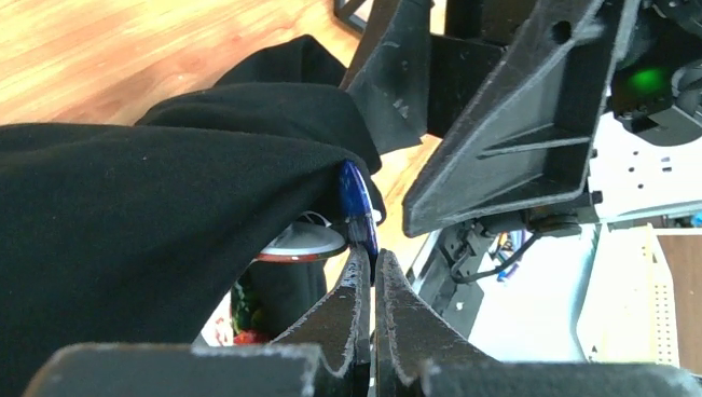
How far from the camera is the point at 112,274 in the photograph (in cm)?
16.7

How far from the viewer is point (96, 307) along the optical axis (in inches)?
6.63

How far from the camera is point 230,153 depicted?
0.160 metres

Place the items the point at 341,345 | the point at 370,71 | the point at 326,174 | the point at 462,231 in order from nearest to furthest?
the point at 341,345
the point at 326,174
the point at 370,71
the point at 462,231

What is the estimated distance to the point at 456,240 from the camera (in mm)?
522

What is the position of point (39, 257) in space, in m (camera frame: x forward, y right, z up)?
(0.168, -0.108, -0.021)

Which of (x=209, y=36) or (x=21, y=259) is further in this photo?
(x=209, y=36)

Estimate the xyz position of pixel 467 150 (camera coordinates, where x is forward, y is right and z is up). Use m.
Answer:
(0.149, 0.038, 0.016)

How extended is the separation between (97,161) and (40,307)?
0.056 meters

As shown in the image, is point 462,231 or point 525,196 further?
point 462,231

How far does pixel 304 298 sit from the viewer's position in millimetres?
293

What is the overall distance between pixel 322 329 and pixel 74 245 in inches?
4.87

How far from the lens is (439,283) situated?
496 millimetres

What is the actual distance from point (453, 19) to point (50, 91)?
22.4 cm

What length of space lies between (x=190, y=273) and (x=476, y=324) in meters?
0.433

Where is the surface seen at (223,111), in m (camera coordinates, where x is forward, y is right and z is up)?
(0.185, -0.049, 0.034)

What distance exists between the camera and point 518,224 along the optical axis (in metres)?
0.529

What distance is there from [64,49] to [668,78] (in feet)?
1.110

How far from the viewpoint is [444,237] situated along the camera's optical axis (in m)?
0.510

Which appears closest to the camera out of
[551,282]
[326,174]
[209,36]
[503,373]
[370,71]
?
[503,373]

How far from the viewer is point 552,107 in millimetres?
170

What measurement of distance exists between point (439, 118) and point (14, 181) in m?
0.174

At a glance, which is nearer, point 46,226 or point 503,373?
point 503,373
